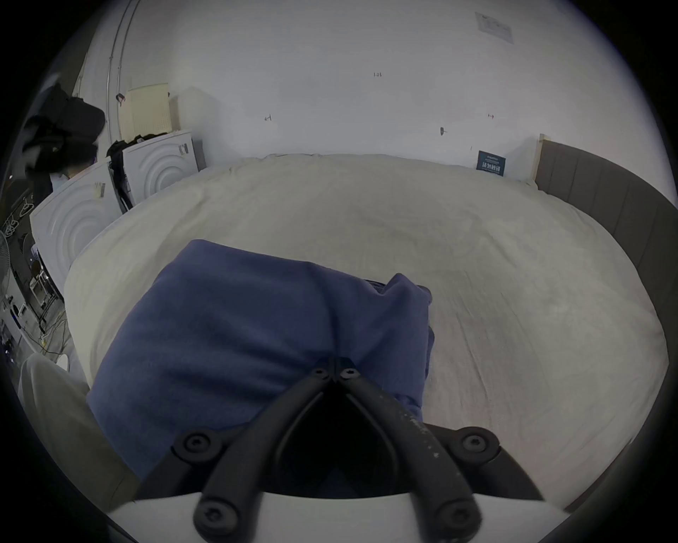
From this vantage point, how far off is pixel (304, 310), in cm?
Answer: Measured from the camera, pixel (304, 310) is 12.3 cm away.
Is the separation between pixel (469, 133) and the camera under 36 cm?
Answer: No
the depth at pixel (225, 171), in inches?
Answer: Pixel (225, 171) sits 28.3 in from the camera.
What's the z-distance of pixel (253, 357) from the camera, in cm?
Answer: In this image, the depth of pixel (253, 357) is roughly 10.6 cm.
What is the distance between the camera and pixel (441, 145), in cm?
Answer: Looking through the camera, pixel (441, 145) is about 82.8 cm away.
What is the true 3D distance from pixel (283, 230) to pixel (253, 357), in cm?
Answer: Measured in 3D, the distance from pixel (283, 230) to pixel (253, 357) is 18.4 cm.
